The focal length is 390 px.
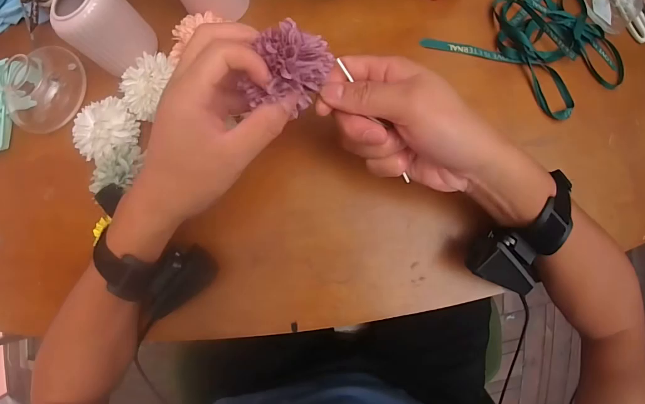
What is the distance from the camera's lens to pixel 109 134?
1.002ft

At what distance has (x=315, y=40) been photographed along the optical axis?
9.01 inches

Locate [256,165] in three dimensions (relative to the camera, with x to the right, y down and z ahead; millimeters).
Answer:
(-58, -32, 337)

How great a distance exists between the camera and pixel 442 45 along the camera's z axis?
1.150ft

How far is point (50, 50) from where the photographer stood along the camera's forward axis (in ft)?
1.06

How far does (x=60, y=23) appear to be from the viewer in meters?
0.23

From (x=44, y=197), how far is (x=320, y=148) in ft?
0.97

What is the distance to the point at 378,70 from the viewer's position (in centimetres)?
24.4

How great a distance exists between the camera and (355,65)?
0.25m

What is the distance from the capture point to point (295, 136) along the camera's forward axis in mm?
337

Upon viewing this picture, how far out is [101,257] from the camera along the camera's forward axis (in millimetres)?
239

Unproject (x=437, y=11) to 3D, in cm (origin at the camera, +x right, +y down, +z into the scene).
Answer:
(13.0, -18.9, 35.4)

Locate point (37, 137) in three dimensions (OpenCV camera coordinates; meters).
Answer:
(-0.311, -0.076, 0.341)
